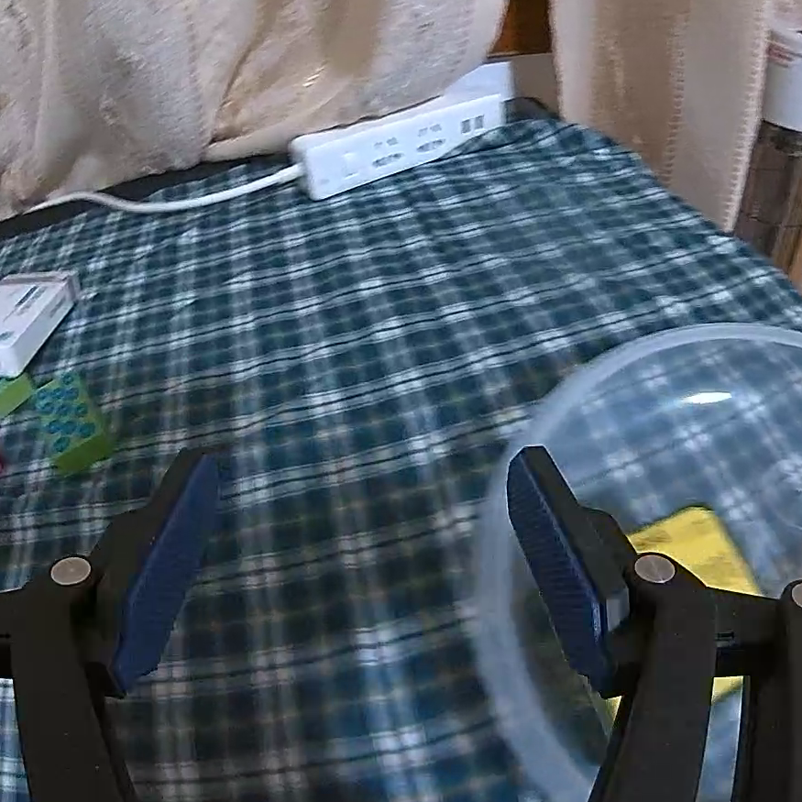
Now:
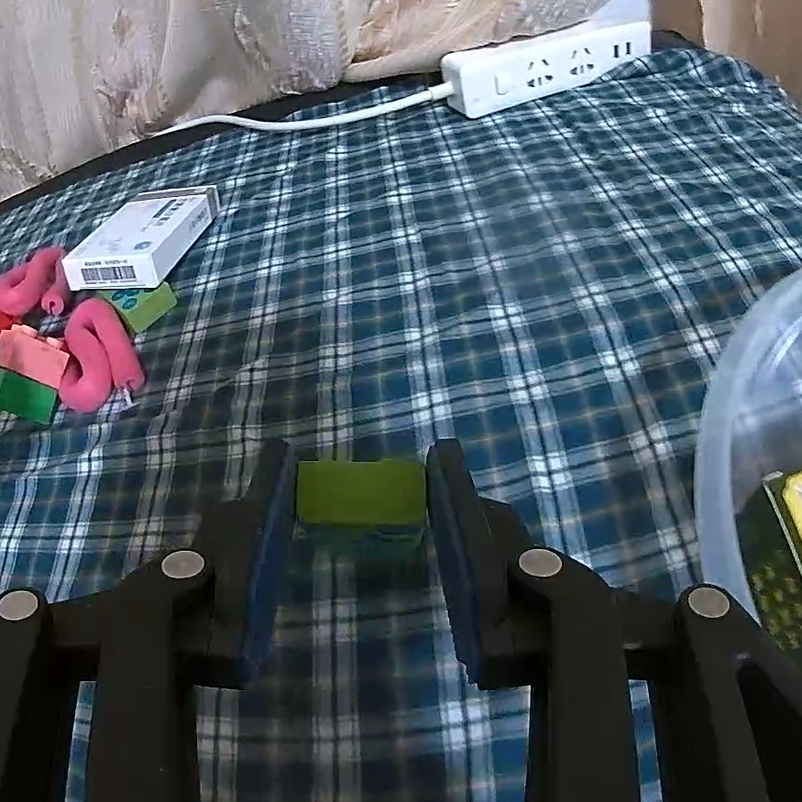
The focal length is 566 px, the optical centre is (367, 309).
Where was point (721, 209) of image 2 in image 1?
[549, 286]
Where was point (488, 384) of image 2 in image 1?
[304, 469]
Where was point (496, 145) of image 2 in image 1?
[337, 228]
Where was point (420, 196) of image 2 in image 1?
[260, 283]
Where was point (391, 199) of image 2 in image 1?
[234, 286]
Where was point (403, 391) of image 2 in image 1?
[229, 475]
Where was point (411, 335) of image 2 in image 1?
[240, 422]
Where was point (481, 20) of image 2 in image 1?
[331, 102]
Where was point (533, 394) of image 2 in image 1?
[344, 478]
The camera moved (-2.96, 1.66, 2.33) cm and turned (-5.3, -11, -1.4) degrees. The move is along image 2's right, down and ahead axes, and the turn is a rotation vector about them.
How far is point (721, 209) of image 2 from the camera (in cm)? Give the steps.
In image 1: (549, 286)
Lens distortion: too large to triangulate
Depth ≈ 25.4 cm
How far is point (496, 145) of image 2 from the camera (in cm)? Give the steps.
In image 1: (337, 228)
Lens distortion: too large to triangulate
Depth ≈ 35.1 cm
